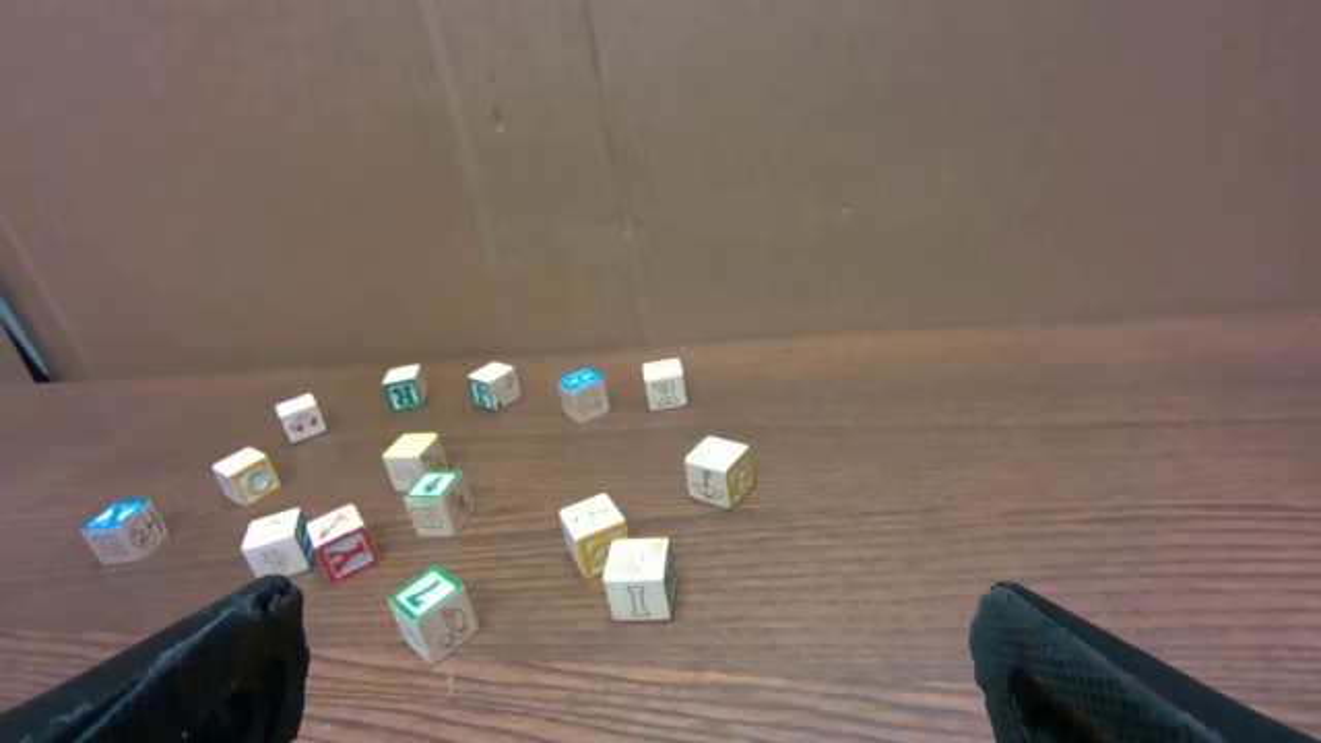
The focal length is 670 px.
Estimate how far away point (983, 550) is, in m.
0.34
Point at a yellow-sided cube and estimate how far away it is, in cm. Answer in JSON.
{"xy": [593, 523], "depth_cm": 36.9}
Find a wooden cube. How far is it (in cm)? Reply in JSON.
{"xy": [434, 611], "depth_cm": 32.8}
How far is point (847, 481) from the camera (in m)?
0.41
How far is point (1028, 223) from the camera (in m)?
0.54
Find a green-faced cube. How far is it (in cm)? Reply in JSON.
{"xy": [438, 498], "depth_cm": 41.7}
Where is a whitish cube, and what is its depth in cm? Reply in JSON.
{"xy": [717, 463], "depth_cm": 40.3}
